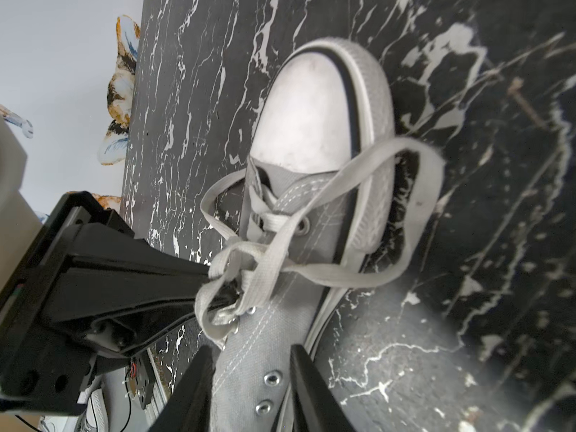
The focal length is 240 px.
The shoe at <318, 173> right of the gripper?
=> yes
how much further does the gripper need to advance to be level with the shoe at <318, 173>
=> 4.0 centimetres
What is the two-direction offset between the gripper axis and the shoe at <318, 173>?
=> 2.3 centimetres to the right; 5.8 centimetres up
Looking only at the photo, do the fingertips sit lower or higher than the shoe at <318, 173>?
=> lower
